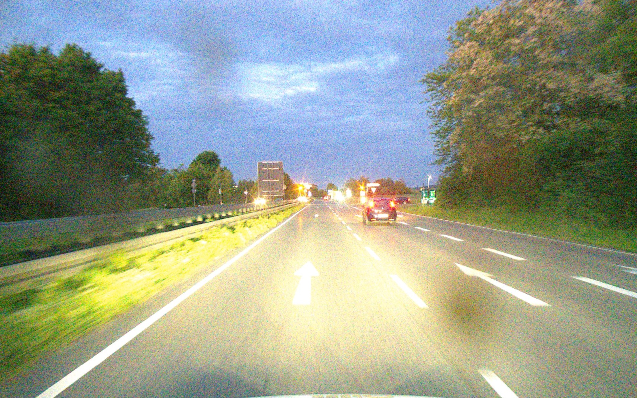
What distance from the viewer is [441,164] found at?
152 ft

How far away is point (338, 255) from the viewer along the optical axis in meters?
14.4

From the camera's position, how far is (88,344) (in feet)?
18.5

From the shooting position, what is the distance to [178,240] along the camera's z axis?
12.4m

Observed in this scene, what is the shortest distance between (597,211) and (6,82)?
110 feet

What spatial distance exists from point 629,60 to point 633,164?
8.55 metres

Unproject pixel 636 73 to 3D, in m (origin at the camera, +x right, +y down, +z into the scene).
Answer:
(12.09, -4.52, 20.73)

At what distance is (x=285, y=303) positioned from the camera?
7.77 meters

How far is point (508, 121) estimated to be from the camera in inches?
1550

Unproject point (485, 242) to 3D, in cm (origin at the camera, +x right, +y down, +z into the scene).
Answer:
(562, 155, 1864)

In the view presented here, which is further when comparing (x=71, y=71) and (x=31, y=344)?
(x=71, y=71)

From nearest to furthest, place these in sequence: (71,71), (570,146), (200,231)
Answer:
(200,231), (570,146), (71,71)

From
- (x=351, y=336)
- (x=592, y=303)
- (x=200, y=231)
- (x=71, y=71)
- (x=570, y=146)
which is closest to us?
(x=351, y=336)

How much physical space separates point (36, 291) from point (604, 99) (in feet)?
108

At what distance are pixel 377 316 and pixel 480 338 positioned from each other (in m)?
1.46

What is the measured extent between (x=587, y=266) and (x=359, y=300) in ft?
22.4

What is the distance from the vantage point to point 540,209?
3037cm

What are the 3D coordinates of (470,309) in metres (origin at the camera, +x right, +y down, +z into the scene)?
(2.06, 1.52, 7.49)

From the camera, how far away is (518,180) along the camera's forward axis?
35.7 metres

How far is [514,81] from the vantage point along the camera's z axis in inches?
1407

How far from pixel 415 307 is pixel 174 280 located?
14.0 ft

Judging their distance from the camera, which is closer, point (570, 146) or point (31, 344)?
point (31, 344)

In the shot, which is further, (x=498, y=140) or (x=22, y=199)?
(x=498, y=140)
